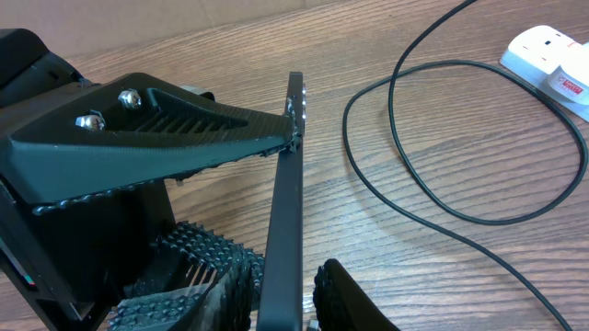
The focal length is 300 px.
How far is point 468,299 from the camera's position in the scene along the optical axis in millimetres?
266

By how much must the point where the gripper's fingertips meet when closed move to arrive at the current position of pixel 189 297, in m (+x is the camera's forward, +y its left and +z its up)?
(0.040, 0.047, -0.026)

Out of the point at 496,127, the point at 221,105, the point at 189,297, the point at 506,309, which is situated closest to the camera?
the point at 221,105

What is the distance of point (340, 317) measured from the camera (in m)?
0.07

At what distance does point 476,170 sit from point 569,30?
23.4 centimetres

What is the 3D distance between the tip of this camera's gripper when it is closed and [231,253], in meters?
0.07

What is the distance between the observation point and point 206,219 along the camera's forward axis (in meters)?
0.33

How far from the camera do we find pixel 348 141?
13.62 inches

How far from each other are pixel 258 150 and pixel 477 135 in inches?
12.60

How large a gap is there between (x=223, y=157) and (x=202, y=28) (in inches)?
17.24

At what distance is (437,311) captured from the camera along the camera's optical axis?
0.27 meters

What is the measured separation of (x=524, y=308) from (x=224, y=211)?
297mm

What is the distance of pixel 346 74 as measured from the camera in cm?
38.6

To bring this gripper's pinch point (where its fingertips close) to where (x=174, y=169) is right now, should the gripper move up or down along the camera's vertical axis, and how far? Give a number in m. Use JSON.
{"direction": "up", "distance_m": 0.033}

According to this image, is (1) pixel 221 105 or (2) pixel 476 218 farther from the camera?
(2) pixel 476 218

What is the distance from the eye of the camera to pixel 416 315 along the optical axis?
0.872 feet

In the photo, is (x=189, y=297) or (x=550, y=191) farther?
(x=550, y=191)

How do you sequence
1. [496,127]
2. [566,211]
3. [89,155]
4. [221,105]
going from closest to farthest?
[89,155] < [221,105] < [566,211] < [496,127]

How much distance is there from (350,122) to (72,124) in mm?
306

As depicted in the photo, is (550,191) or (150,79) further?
(550,191)

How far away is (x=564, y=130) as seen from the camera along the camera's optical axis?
0.32 meters

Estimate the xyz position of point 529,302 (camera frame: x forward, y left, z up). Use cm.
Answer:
(25.9, -20.8, -12.1)

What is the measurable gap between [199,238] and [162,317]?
0.150ft

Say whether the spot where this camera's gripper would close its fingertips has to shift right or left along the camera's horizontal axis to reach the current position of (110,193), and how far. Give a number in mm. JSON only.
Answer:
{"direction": "left", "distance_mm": 56}

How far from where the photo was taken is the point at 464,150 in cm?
32.3

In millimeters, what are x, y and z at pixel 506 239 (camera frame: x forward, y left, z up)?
(281, -204, -71)

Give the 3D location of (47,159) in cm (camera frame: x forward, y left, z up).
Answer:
(8.0, 6.6, 0.1)
